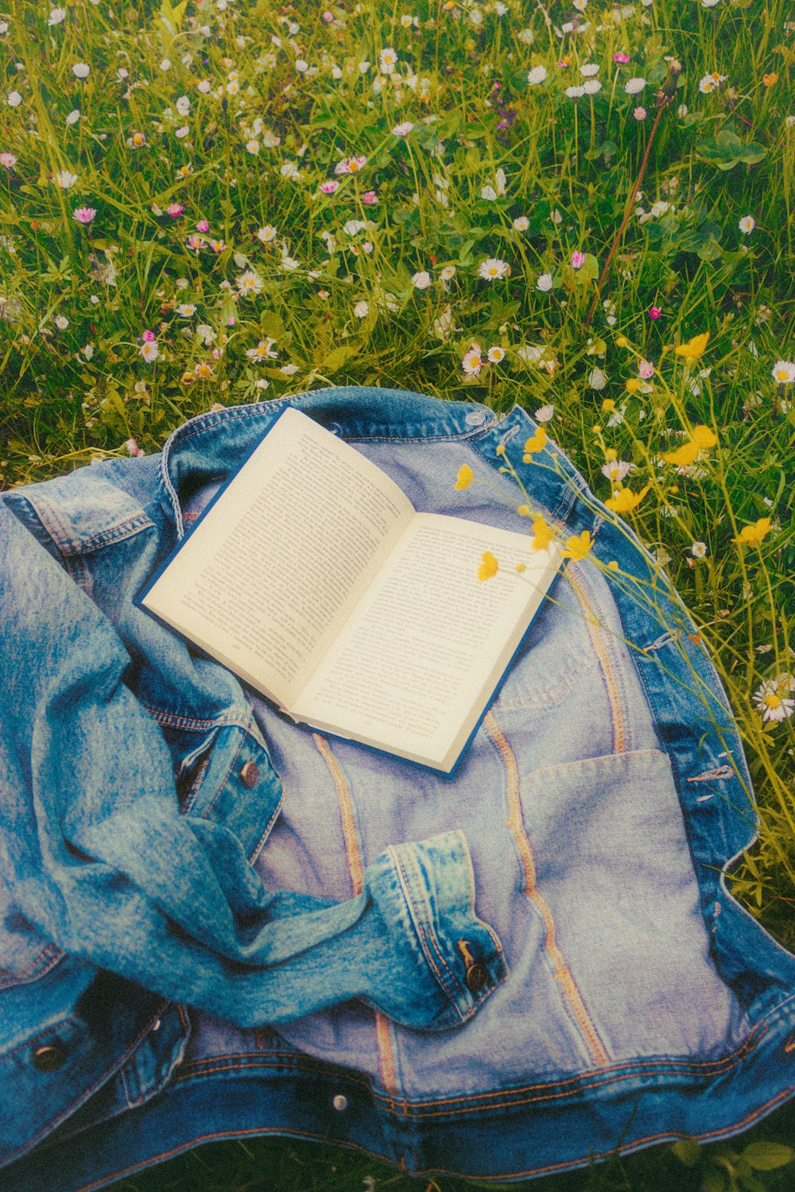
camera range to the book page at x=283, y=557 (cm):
67.7
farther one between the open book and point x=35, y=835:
open book
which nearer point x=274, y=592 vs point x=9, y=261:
point x=274, y=592
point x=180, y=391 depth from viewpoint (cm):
88.5
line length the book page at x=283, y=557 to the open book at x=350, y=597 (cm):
6.1
